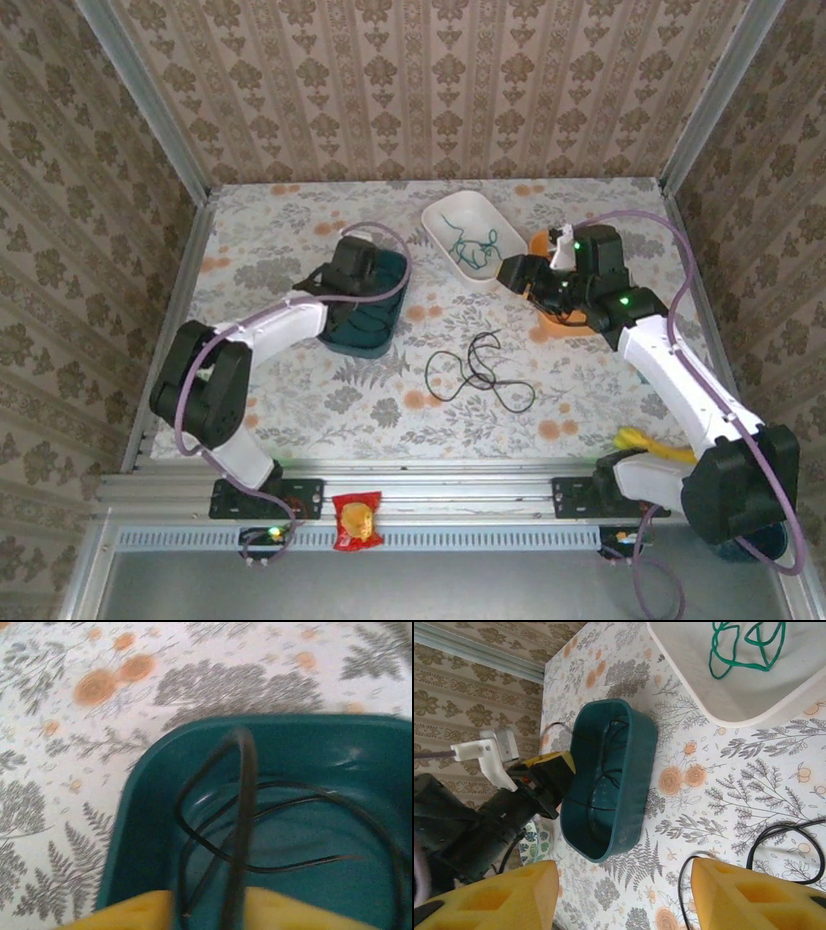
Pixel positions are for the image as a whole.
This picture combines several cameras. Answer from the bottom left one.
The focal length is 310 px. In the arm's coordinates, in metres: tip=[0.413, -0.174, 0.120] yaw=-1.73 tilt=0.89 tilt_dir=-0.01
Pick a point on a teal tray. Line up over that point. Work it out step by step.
Teal tray: pixel (135, 822)
Where the gripper would land: (236, 918)
Gap right in the picture ~ -0.044 m
Gap up in the picture ~ 0.044 m
Picture right, in the arm's axes = (cos(yaw), sin(yaw)) = (cos(-1.73), sin(-1.73)) = (-0.159, -0.987)
Picture up, in the arm's axes = (-sin(yaw), cos(yaw)) = (0.987, -0.159)
Move = gap right * picture right + gap up * picture up = -0.044 * (-0.159, -0.987) + 0.044 * (0.987, -0.159) = (0.050, 0.036) m
Goal = tip + move = (0.413, -0.174) + (0.050, 0.036) = (0.463, -0.138) m
Distance to move = sqrt(0.050**2 + 0.036**2) = 0.062 m
Lined up to begin with (within 0.02 m)? 0.062 >= 0.02, so no
